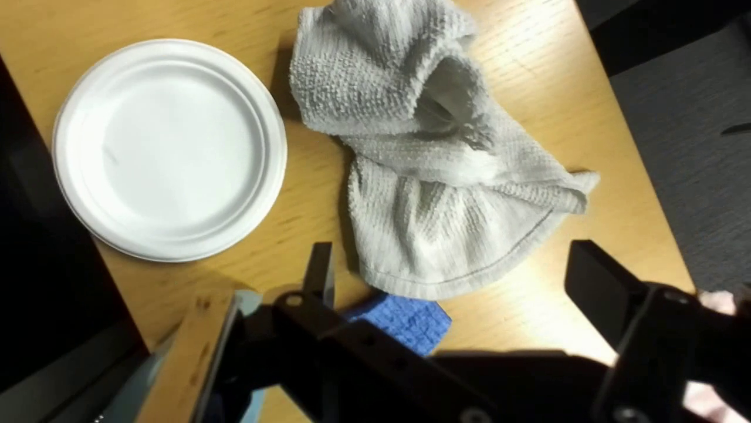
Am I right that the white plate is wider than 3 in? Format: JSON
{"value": true}
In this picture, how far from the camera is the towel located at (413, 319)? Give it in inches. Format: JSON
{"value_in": 14.6}
